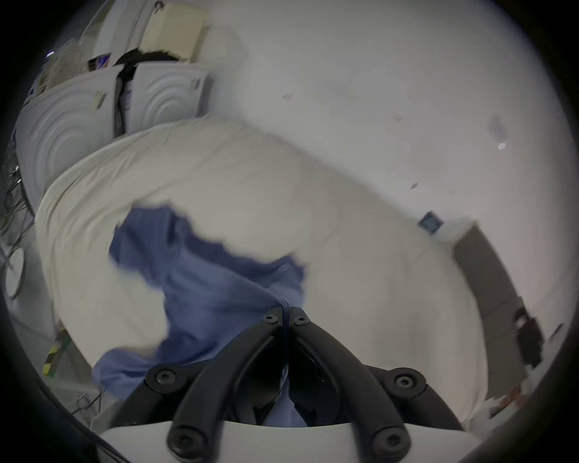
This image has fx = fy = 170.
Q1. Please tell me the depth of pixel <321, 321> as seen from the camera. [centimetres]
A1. About 28.5 cm.

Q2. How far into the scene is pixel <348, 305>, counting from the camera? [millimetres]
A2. About 330 mm.

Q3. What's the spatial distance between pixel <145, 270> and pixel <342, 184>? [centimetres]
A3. About 80.9 cm.

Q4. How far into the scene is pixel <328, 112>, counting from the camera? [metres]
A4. About 0.838 m.

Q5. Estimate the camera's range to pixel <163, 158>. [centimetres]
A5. About 41.3 cm.

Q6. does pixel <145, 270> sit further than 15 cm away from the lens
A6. Yes.

